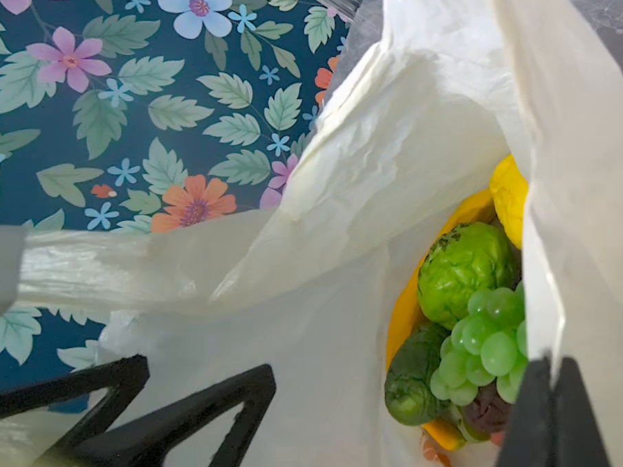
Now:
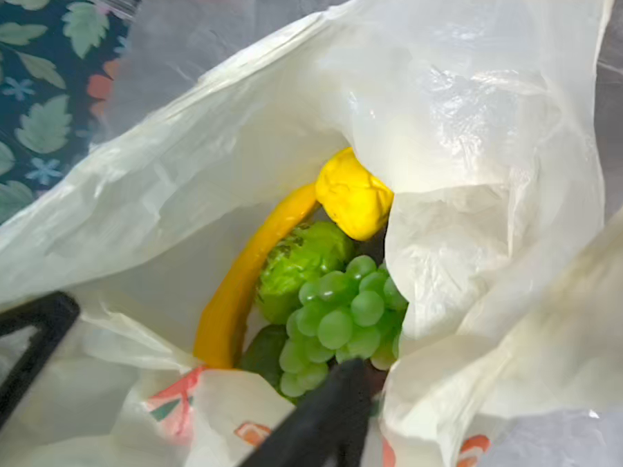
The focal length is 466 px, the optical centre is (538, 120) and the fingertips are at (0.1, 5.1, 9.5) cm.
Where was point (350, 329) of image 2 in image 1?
[513, 359]
